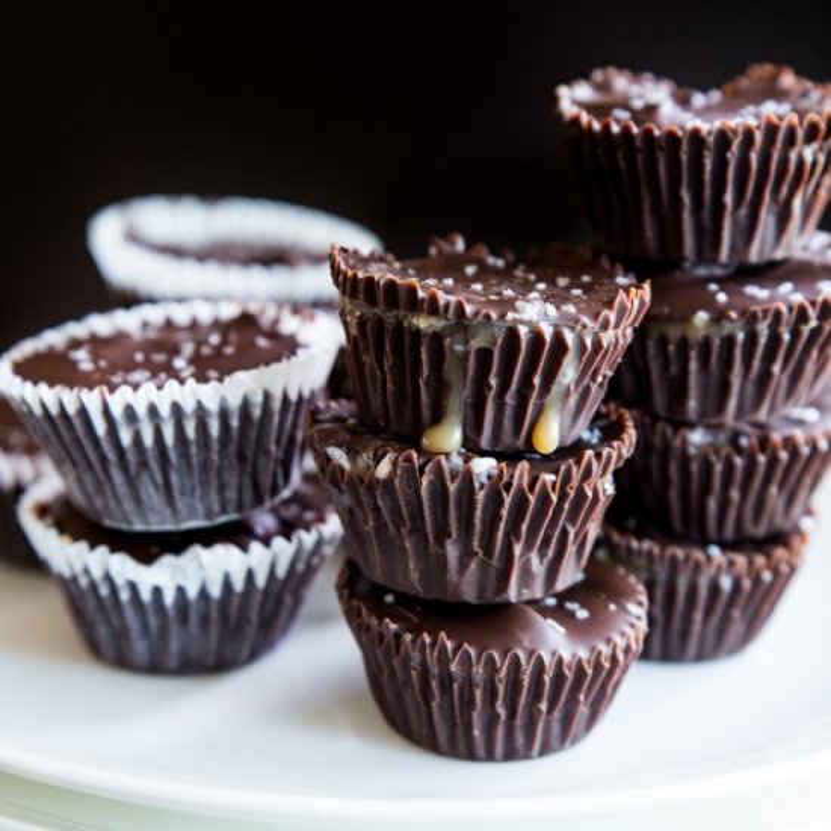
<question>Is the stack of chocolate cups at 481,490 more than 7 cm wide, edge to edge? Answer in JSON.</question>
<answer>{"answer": false}</answer>
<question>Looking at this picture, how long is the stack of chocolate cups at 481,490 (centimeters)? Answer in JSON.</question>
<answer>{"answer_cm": 7.2}</answer>
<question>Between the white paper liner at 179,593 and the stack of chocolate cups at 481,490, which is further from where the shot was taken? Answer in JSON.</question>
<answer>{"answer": "white paper liner"}</answer>
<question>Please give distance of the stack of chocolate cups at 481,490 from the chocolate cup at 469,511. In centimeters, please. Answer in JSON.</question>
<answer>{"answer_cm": 0.4}</answer>
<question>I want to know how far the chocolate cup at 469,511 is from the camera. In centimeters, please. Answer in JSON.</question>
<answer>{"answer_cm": 25.1}</answer>
